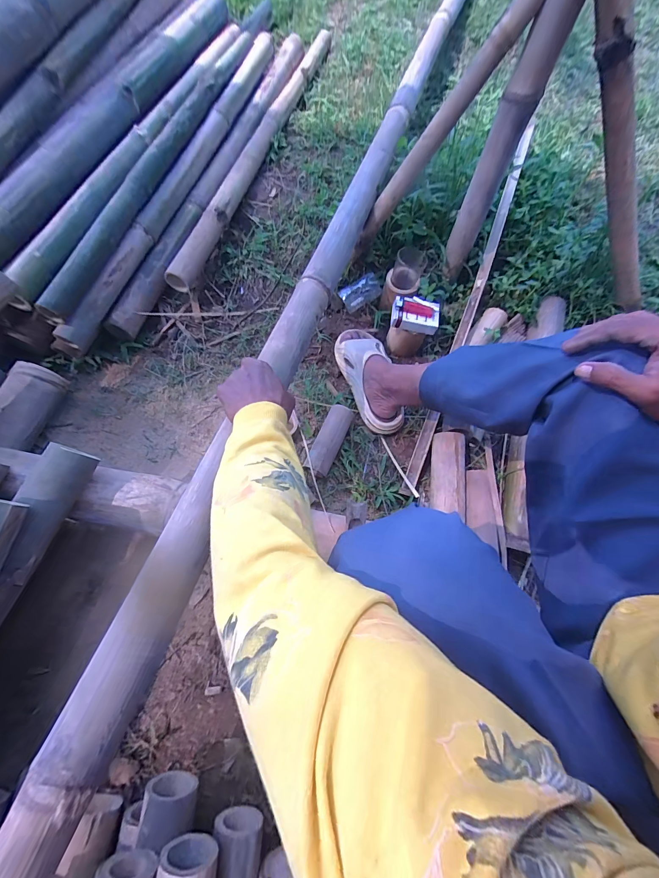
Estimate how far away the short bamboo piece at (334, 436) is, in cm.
66.6
